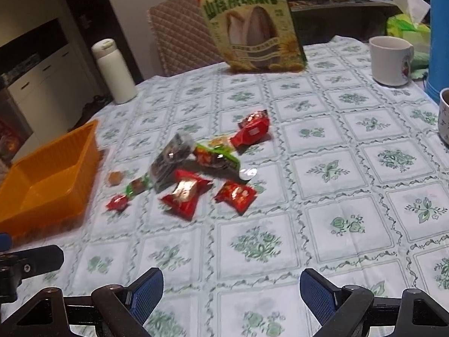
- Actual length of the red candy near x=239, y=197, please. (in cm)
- 4.3 cm
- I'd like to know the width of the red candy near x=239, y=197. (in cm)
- 2.8 cm
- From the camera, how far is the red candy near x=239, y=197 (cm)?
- 33.5 cm
